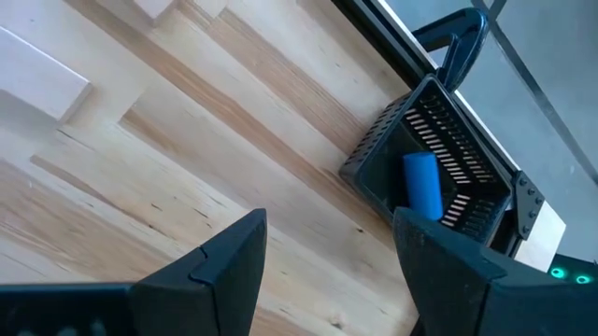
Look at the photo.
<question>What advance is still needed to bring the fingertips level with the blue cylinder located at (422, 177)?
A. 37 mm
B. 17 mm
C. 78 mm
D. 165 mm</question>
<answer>D.</answer>
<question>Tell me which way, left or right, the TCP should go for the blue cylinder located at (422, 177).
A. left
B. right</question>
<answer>B.</answer>
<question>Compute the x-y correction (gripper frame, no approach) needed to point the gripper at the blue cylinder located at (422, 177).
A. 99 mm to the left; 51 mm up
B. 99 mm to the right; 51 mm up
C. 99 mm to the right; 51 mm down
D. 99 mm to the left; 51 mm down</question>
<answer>C.</answer>
